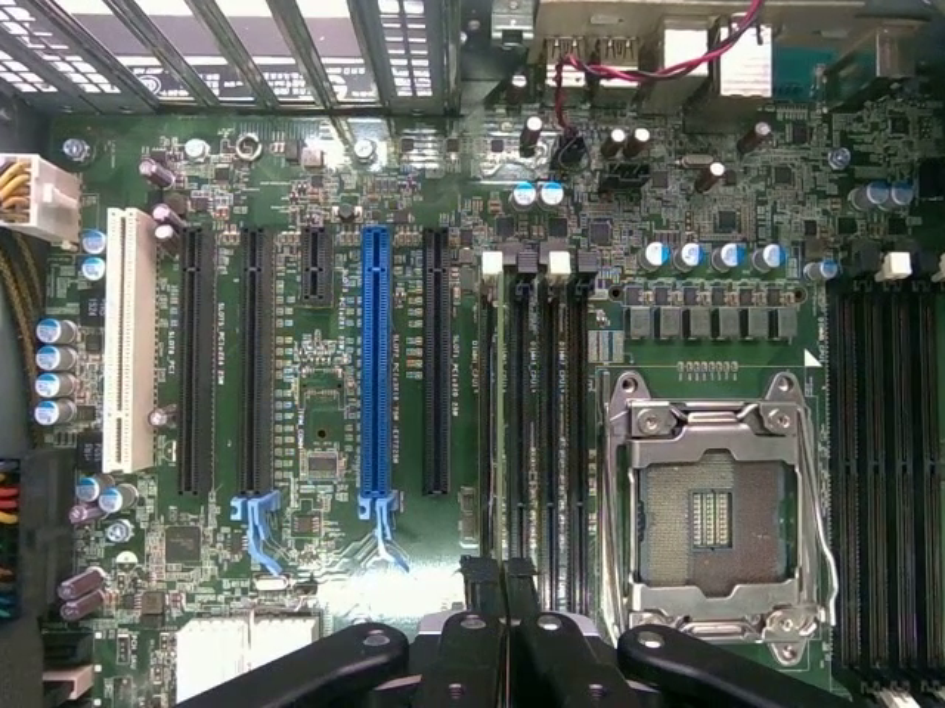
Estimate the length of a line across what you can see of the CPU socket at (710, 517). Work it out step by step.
True size ≈ 7.8 cm
Edges: (600, 517), (823, 519)
Size in the image = √((823 - 600)² + (519 - 517)²) = 223 px
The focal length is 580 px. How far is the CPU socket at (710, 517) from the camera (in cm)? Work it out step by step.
Distance from the camera = focal length × true size / size in the image = 580 × 7.8 / 223 = 20.3 cm
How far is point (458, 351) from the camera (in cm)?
20.3
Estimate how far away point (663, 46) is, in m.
0.181
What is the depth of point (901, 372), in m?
0.205
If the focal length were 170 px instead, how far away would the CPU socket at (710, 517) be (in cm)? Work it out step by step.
Distance from the camera = focal length × true size / size in the image = 170 × 7.8 / 223 = 5.9 cm
